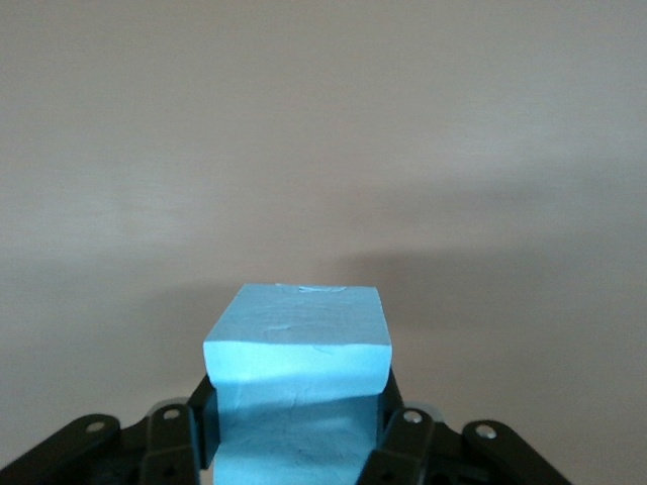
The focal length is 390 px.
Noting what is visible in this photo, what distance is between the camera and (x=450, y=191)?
0.298 meters

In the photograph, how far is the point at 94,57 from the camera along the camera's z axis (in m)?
0.281

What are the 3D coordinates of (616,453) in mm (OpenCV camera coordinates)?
(237, 169, 319)

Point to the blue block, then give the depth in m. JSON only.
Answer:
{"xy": [297, 389], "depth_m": 0.128}

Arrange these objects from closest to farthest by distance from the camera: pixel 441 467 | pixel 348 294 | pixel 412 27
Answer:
pixel 441 467 → pixel 348 294 → pixel 412 27

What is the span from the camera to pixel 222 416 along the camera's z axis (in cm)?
13.1

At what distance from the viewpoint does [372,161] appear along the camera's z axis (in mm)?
294

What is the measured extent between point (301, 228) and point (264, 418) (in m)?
0.181

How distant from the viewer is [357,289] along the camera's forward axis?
17.4 centimetres

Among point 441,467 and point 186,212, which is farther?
point 186,212

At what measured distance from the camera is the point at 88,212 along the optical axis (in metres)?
0.290

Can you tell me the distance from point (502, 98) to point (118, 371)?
14.17 inches

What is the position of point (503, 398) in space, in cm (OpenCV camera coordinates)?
(14.3, 12.2, 31.3)

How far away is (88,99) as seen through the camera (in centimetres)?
28.4

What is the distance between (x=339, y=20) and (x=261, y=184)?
13.3cm

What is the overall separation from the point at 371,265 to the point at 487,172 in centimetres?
11.3

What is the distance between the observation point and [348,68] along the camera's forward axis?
11.34 inches

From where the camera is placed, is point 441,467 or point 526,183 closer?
point 441,467
